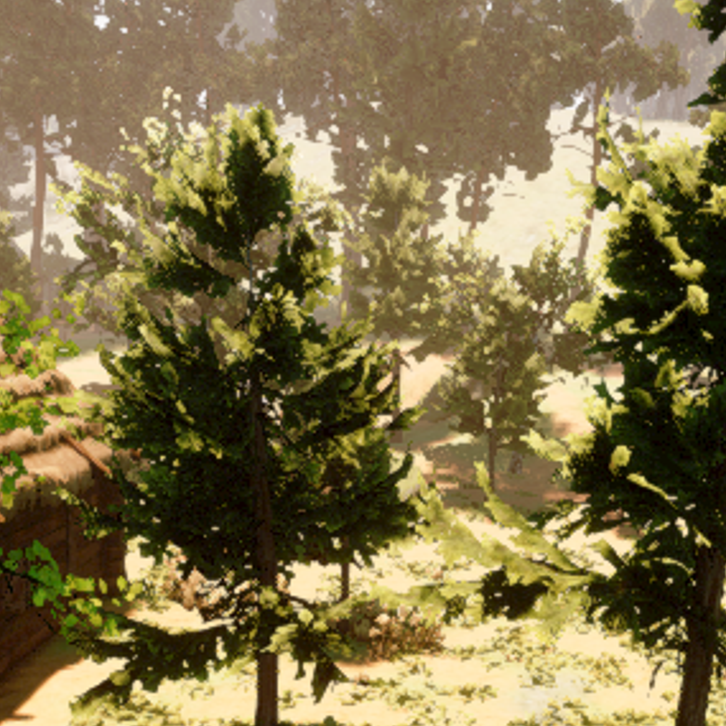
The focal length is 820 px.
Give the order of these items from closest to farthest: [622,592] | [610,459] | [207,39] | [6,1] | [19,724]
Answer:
[610,459]
[622,592]
[19,724]
[6,1]
[207,39]

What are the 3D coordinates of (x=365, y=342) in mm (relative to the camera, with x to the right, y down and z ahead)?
(618, -1038, 60197)

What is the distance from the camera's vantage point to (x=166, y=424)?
10.4 m

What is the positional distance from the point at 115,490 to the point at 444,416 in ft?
96.0

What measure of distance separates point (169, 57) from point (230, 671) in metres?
65.9

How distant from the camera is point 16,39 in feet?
213

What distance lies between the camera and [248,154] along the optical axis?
34.3ft

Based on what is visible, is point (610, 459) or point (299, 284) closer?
point (610, 459)

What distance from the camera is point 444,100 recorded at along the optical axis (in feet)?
202

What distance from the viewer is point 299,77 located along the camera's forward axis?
6714 centimetres

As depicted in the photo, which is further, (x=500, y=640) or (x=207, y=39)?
(x=207, y=39)

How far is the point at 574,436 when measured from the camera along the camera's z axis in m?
6.59

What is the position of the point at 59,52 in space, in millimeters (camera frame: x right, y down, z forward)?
(-19247, -19808, 66399)

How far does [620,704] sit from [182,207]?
11917mm

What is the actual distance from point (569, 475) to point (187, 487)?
22.4 feet

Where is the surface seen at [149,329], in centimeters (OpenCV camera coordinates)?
(-218, -24, 972)

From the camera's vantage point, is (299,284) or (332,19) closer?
(299,284)

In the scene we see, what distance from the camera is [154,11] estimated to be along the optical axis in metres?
70.9

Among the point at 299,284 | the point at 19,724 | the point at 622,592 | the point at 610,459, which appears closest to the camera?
the point at 610,459

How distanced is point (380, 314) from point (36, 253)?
36852mm

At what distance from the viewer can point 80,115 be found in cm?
6805

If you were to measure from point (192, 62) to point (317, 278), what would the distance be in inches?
2452

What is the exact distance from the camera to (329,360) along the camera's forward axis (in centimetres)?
1123
